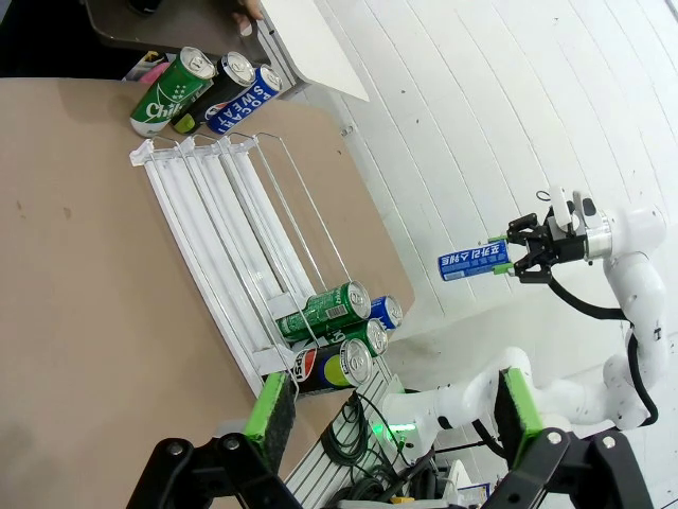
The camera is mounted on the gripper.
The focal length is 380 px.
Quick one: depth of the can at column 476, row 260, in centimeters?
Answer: about 65.2 centimeters
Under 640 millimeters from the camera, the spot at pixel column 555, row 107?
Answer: no
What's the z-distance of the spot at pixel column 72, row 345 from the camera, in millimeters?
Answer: about 297 millimeters
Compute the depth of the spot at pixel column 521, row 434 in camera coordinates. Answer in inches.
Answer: about 3.7 inches
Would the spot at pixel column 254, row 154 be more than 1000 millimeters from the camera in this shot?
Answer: no
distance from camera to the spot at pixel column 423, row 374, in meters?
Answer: about 2.047 meters
